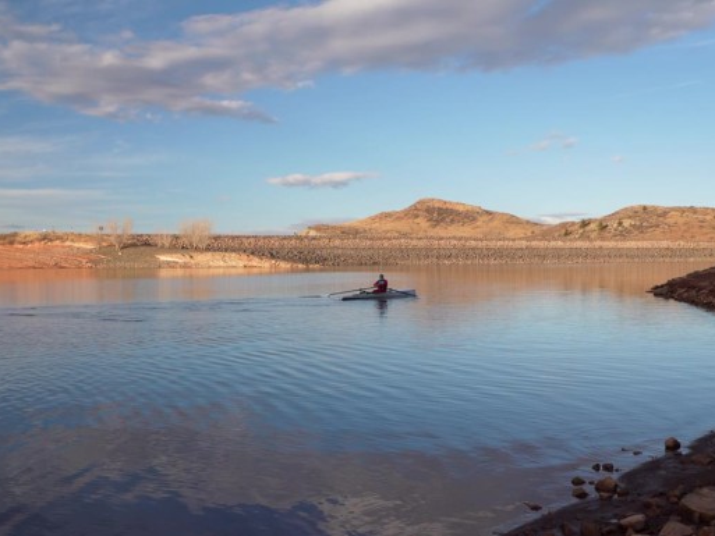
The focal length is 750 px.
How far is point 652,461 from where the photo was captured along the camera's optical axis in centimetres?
1058

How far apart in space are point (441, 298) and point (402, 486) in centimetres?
3261

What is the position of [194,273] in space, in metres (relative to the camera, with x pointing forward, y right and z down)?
(76.18, -16.37, 0.57)

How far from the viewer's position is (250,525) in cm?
879

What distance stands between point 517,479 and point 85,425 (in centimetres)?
783

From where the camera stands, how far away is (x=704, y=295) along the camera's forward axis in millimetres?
40204

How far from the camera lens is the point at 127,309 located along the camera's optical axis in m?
36.5

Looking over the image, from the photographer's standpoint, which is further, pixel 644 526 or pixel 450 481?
pixel 450 481

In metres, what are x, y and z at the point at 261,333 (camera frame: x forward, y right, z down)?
(27.05, -3.43, 2.34)

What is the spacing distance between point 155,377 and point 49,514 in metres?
9.21

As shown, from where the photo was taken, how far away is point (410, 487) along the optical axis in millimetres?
9932

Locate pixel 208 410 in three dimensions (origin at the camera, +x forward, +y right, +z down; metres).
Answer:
(14.71, -2.89, 2.76)

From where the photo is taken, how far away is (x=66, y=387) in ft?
56.3

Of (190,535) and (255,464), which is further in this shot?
(255,464)

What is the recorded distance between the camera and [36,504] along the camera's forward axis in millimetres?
9533

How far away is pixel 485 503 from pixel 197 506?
141 inches

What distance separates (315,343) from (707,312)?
20.7m

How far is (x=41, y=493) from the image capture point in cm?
993

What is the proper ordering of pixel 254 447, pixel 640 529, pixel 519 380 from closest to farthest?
pixel 640 529
pixel 254 447
pixel 519 380

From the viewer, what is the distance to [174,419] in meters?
13.9

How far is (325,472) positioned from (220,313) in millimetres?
24278

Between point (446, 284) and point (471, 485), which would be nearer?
point (471, 485)

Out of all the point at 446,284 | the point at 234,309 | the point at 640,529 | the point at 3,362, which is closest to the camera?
the point at 640,529
